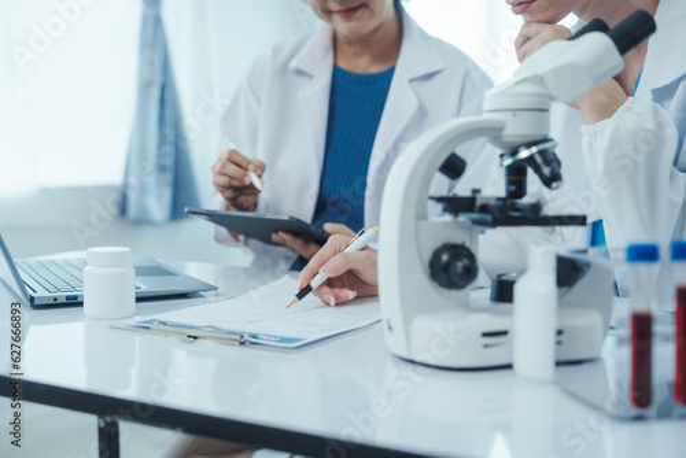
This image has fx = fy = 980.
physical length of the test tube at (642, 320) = 128 millimetres
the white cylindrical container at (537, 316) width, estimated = 36 millimetres
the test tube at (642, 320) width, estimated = 17 millimetres
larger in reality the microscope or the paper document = The microscope
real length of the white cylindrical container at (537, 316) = 116 millimetres
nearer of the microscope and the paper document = The microscope
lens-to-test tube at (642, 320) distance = 764 millimetres
